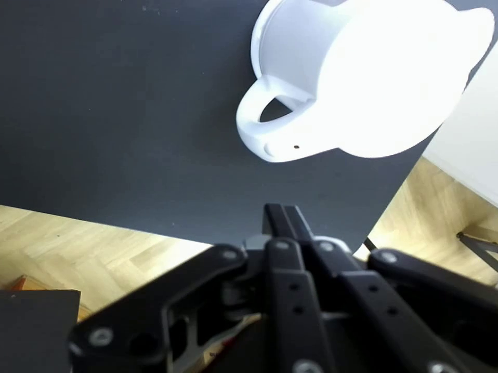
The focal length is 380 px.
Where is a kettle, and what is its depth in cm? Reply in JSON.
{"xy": [391, 78], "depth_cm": 29.0}
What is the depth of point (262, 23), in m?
0.411
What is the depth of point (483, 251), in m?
1.742
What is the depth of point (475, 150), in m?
1.161
